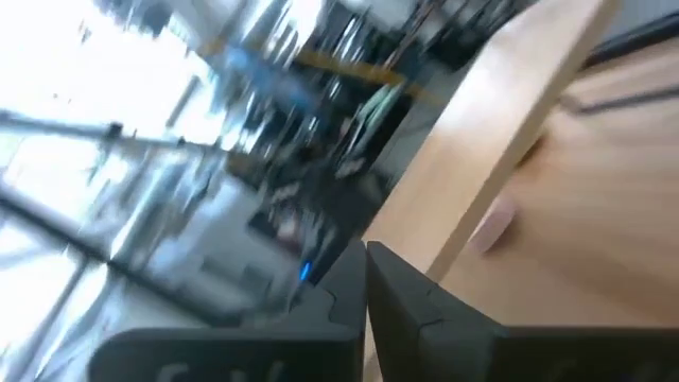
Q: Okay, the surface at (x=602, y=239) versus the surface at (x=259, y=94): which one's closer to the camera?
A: surface at (x=602, y=239)
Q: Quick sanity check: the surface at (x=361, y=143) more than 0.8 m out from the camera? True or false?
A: true
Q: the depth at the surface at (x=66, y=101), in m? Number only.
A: 1.97
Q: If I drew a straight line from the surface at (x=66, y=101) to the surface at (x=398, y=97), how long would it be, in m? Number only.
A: 2.02
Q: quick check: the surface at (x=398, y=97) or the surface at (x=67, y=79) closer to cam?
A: surface at (x=398, y=97)
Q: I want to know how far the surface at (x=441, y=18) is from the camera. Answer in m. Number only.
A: 3.95
